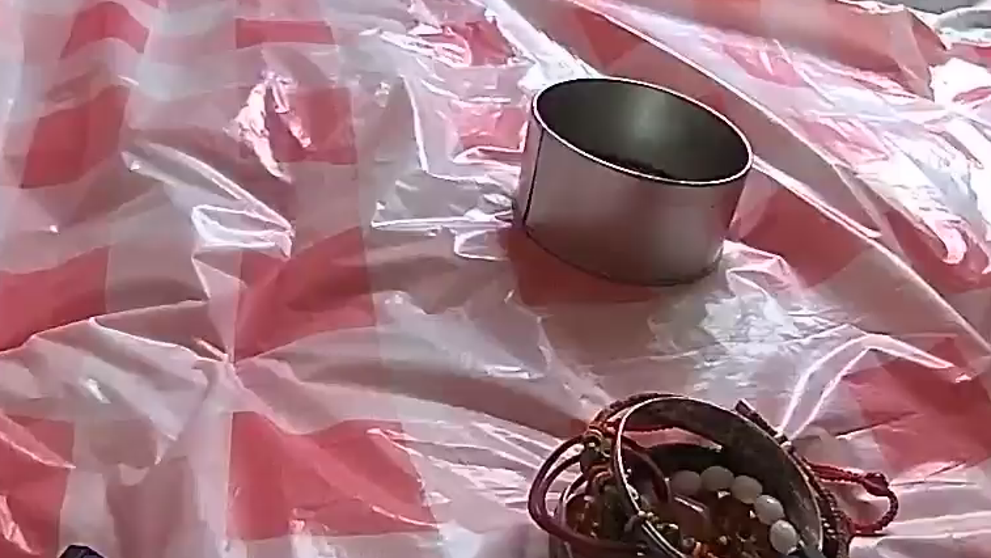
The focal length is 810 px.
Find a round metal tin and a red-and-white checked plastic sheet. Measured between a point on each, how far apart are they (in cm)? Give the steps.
Round metal tin: at (636, 194), depth ≈ 30.0 cm
Red-and-white checked plastic sheet: at (313, 394), depth ≈ 26.6 cm
Offset in the image plane ≈ 13.8 cm
Depth offset = 30.0 − 26.6 = 3.4 cm
Distance = √(offset in the image plane² + depth offset²) = √(13.8² + 3.4²) = 14.2 cm
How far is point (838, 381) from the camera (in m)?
0.28
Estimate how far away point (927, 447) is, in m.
0.25
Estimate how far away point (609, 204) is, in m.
0.31
